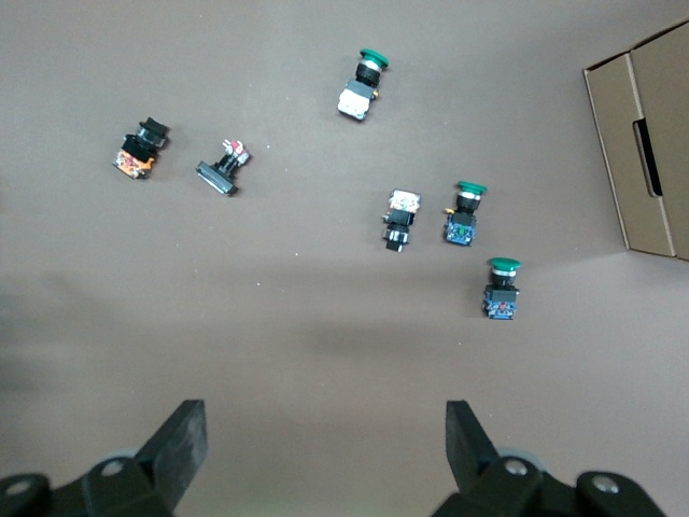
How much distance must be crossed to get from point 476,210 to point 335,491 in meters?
0.460

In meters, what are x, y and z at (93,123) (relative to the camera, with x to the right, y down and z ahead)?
(-0.333, -0.179, 0.540)

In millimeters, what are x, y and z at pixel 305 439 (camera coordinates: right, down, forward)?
(-62, 264, 609)

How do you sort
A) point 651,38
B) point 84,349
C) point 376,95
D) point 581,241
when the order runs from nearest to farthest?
point 651,38 → point 376,95 → point 581,241 → point 84,349

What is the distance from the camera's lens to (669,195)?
0.449 m

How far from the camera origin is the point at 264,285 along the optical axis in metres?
0.572

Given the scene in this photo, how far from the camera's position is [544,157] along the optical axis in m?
0.537

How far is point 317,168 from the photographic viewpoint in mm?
545

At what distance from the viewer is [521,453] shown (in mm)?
605

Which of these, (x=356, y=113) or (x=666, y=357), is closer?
(x=356, y=113)

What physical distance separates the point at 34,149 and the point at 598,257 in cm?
76.5

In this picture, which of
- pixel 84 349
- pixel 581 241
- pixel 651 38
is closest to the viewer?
pixel 651 38

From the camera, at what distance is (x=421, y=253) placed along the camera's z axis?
560mm

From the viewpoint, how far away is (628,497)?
9.0 centimetres

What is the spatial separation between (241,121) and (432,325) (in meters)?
0.373

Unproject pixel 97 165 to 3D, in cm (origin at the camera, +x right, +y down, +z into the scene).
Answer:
(-33.2, -12.6, 54.9)

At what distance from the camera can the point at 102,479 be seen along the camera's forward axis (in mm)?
103

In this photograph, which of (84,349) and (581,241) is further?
(84,349)

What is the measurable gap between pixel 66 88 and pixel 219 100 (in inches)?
7.86

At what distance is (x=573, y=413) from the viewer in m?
0.594

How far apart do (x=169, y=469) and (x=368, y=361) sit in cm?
47.7

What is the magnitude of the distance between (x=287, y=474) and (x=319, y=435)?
80mm

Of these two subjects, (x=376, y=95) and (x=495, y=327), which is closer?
(x=376, y=95)
